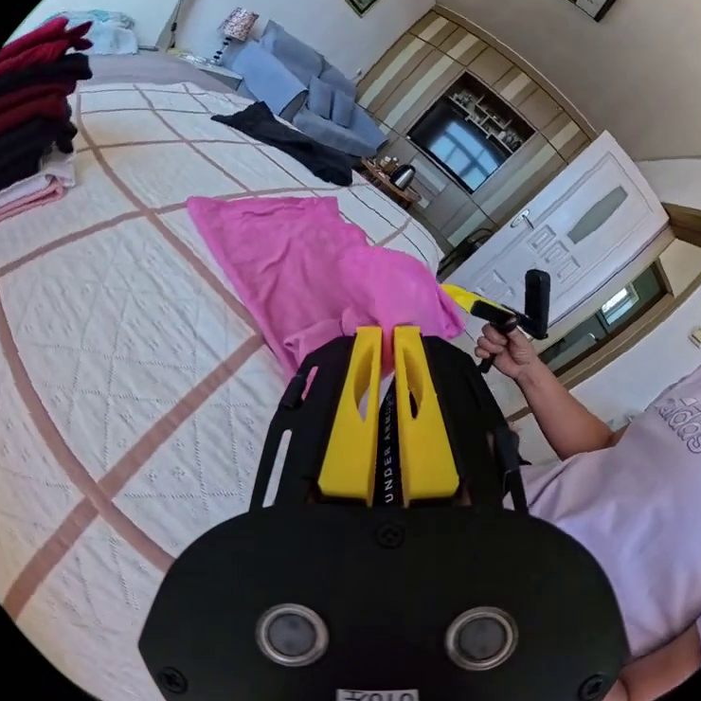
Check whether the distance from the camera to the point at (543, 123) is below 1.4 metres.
No
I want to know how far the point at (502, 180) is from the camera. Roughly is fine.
2.4 metres
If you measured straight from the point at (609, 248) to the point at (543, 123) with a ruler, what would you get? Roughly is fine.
2.0 metres
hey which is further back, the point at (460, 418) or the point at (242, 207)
The point at (242, 207)
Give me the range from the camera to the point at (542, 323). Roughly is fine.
0.4 metres
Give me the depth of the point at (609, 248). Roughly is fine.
1.2 metres
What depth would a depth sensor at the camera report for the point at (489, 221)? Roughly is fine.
2.7 metres
